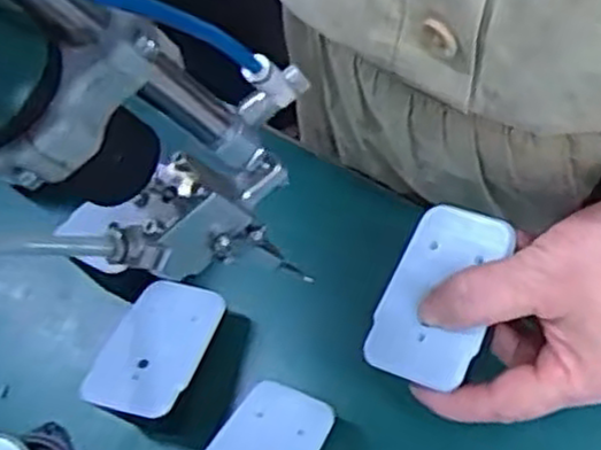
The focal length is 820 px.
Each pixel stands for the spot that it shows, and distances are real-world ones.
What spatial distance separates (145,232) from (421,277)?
0.353ft

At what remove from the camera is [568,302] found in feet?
0.895

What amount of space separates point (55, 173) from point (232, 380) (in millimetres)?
237

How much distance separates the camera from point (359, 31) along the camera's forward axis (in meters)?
0.250

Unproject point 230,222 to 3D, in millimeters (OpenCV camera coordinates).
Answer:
(-22, -1, 285)

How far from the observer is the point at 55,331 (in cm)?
46.4

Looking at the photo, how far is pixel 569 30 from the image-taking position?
0.193 meters

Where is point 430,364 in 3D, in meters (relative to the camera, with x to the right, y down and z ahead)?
(0.050, 0.054, 0.312)

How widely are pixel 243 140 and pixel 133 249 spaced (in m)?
0.051

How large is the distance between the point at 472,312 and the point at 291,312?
0.582 feet

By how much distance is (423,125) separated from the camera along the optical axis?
32.7cm

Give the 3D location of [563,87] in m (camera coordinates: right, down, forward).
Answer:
(0.070, -0.037, 0.210)

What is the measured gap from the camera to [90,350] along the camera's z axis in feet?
1.502

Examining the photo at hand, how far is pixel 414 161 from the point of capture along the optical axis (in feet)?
1.184

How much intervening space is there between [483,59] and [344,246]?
252 millimetres

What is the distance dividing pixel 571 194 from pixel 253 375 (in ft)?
0.653

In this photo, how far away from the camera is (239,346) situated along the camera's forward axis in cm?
44.0

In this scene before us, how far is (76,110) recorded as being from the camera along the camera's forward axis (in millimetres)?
216
